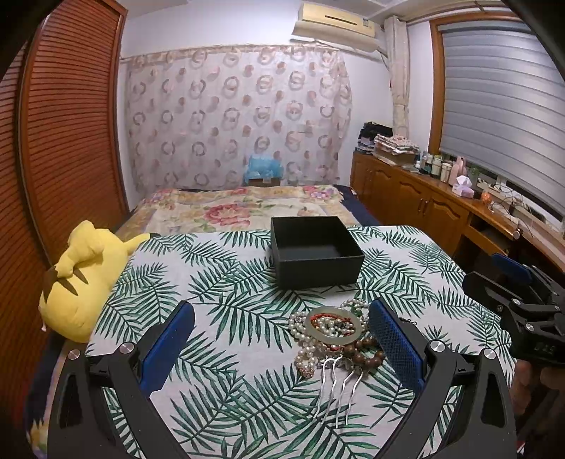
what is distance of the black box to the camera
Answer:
The black box sits about 0.404 m away.
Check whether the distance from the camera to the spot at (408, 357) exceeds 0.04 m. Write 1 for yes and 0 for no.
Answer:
1
